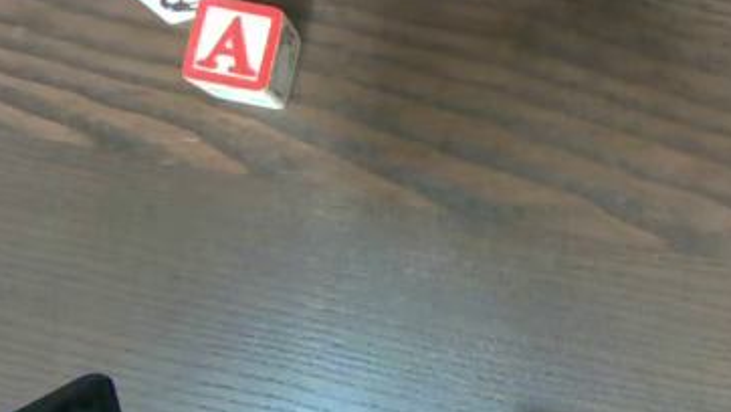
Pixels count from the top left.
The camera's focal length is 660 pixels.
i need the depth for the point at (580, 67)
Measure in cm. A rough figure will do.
24 cm.
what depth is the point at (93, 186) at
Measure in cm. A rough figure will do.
26 cm.
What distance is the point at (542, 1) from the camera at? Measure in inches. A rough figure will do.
10 in.
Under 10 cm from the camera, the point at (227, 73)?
Nope.
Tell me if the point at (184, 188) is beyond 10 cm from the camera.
Yep.
